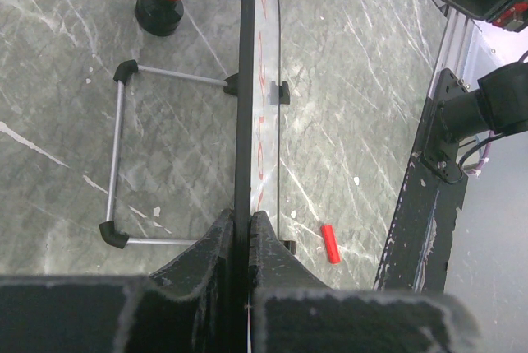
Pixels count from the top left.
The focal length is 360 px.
Query: How far must the arm move sideways so the gripper is aligned with the red marker at x=327, y=229? Use a full sentence.
Result: Relative to the jaws, the side-to-side position of the red marker at x=327, y=229 is 0.076 meters to the right.
Query: By how much should the gripper move forward to bring its tips level with the red marker at x=327, y=229? Use a full sentence.
Result: The fingertips would draw level with the red marker at x=327, y=229 after a forward move of 0.114 meters.
